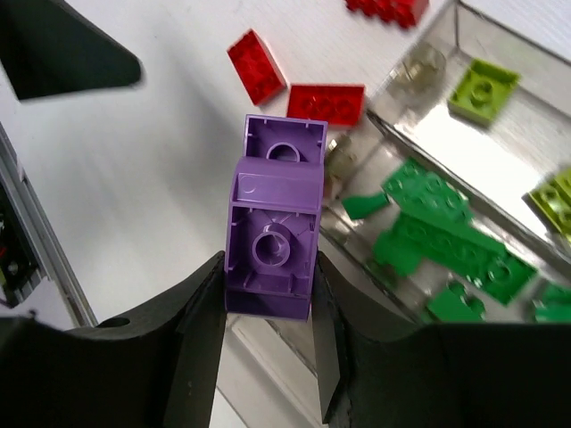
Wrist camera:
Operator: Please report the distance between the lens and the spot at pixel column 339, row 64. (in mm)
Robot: Close to 296 mm.
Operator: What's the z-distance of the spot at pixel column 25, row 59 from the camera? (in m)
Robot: The spot at pixel column 25, row 59 sits about 0.177 m away.
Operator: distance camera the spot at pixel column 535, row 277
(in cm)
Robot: About 23.2 cm from the camera.
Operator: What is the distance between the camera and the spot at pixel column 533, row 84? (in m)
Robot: That's 0.225 m.
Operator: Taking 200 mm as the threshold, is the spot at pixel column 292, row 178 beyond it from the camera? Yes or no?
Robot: No.
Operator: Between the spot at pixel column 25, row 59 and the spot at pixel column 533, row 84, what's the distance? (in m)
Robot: My estimate is 0.298 m.
